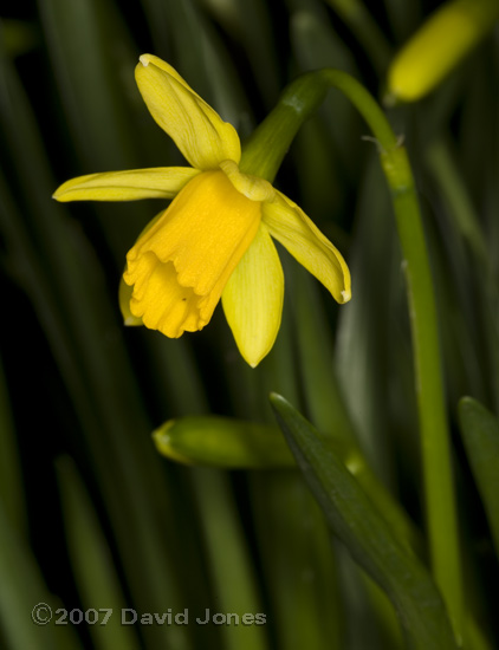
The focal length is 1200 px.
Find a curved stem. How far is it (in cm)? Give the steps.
Pixel: (416, 286)
Edge pixels: (317, 73), (459, 636)
Size in pixels = sqrt((459 - 317)^2 + (636 - 73)^2) = 581 px
Physical size: about 8.8 cm
Distance from the camera = focal length * physical size / size in pixels = 1200 * 8.8 / 581 = 18.2 cm
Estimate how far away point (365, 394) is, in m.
0.231
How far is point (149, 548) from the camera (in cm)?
22.6
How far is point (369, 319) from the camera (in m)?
0.230
